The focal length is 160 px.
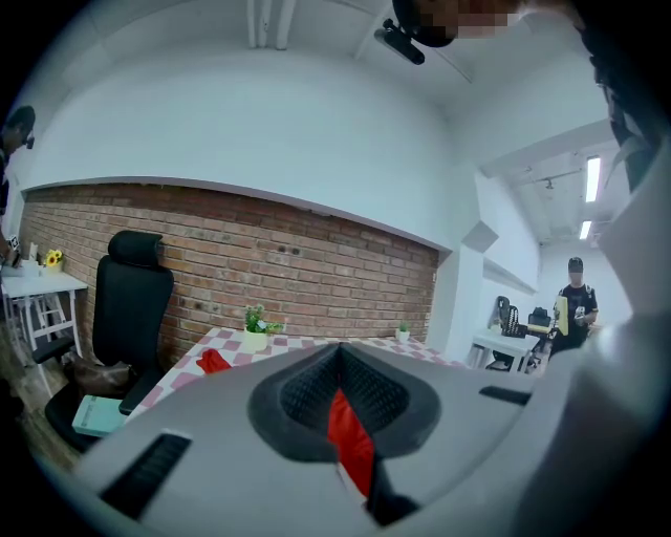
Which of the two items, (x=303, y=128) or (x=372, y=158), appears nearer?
(x=303, y=128)

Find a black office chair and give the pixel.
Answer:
[130,305]

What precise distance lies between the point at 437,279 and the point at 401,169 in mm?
849

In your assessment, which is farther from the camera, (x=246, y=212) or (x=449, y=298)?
(x=449, y=298)

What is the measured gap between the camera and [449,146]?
107.5cm

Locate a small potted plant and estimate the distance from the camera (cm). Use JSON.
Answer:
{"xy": [256, 327], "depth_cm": 56.7}

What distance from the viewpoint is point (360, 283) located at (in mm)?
920

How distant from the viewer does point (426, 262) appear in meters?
1.099

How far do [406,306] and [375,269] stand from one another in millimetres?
369

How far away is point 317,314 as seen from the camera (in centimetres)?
83.6

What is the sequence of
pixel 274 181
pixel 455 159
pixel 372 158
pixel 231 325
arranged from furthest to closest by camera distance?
1. pixel 455 159
2. pixel 372 158
3. pixel 231 325
4. pixel 274 181

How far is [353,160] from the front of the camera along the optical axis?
753mm

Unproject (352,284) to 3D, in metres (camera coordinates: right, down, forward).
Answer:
(0.097, 0.097, 0.905)

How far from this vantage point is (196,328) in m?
0.627

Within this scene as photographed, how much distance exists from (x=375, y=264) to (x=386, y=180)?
0.500m

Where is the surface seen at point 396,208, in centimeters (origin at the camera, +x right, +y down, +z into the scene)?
(34.6, -34.0, 84.0)

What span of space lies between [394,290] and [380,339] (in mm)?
331

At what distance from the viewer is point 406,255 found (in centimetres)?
103.4

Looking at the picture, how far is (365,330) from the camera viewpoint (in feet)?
3.053
